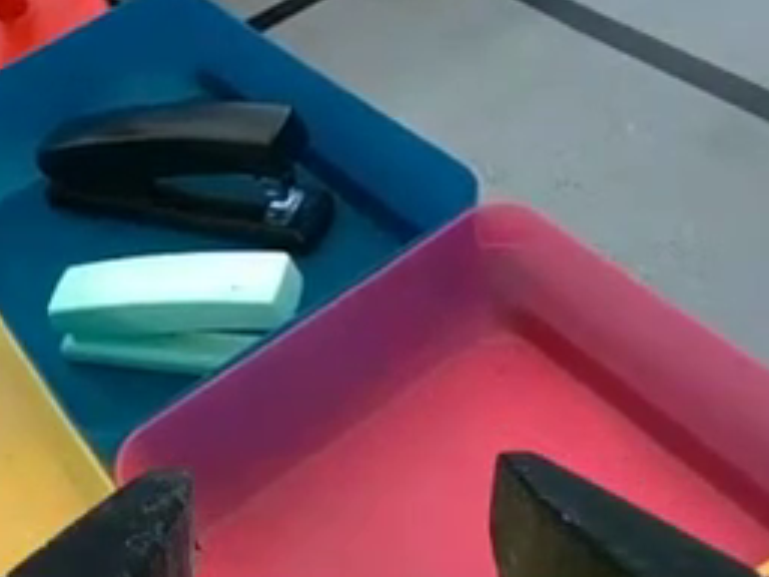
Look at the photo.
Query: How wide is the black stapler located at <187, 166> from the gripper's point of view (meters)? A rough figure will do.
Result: 0.06 meters
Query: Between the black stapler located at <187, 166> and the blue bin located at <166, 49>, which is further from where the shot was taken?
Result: The blue bin
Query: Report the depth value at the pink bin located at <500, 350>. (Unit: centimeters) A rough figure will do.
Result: 41 centimeters
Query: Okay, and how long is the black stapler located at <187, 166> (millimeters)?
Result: 127 millimeters
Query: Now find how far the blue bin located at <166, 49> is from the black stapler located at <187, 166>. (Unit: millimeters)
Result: 116 millimeters
